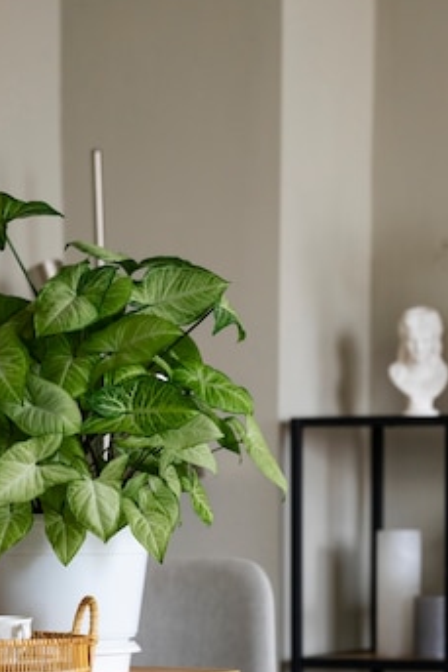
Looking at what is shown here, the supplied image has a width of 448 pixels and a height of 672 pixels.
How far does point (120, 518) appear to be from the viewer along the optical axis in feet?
8.43

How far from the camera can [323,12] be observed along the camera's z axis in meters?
3.97

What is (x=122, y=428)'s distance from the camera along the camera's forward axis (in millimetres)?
2599

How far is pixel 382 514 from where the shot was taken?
4012 millimetres

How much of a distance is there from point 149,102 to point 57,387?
153 cm

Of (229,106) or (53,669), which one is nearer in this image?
(53,669)

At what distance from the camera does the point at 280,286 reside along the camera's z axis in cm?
380

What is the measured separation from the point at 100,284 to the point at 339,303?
4.63 feet

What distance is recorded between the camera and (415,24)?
4084mm

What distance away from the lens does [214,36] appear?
3.92m

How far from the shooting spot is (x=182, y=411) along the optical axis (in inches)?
103

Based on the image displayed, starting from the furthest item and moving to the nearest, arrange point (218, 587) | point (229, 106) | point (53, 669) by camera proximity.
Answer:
point (229, 106) → point (218, 587) → point (53, 669)

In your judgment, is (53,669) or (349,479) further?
(349,479)

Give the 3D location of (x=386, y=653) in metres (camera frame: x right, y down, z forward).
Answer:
(0.31, 0.61, 3.74)

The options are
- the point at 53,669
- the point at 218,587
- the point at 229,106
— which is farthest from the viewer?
the point at 229,106

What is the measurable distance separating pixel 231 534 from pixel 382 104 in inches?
38.4

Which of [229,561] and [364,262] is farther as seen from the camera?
[364,262]

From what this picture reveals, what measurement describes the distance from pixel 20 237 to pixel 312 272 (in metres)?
0.59

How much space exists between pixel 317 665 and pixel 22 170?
45.5 inches

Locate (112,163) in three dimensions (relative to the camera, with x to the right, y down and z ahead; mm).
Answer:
(-229, -355, 4020)

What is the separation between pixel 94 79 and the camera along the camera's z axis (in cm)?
405

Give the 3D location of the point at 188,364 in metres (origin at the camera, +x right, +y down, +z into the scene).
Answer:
(-0.05, 0.04, 2.67)

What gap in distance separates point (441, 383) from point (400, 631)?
490 mm
